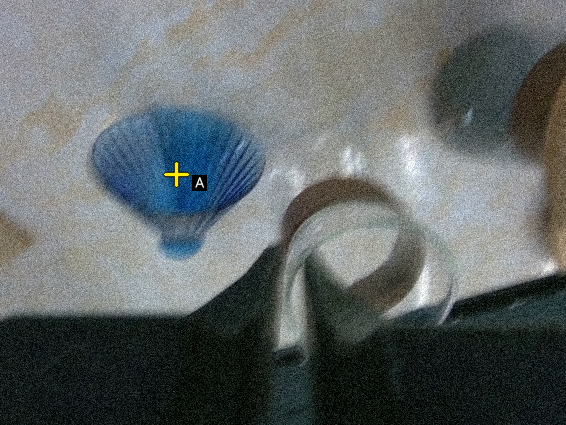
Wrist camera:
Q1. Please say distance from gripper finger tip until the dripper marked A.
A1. 13.0 cm

